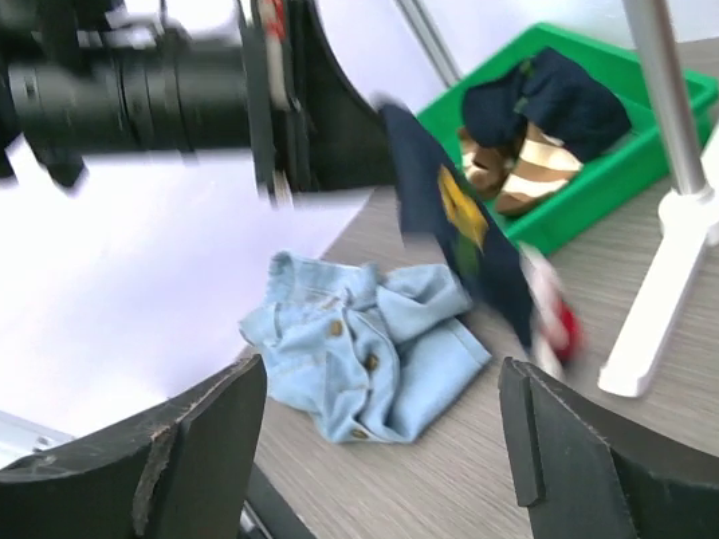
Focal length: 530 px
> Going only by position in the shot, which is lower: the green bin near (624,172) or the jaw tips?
The jaw tips.
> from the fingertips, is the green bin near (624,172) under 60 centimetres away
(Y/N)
Y.
